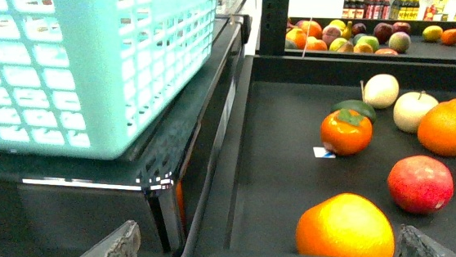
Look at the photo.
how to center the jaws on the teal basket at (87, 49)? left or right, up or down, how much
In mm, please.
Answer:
left by 85 mm and up by 38 mm
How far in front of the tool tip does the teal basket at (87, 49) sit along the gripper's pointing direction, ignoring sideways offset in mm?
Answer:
about 92 mm
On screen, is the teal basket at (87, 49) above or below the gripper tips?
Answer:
above
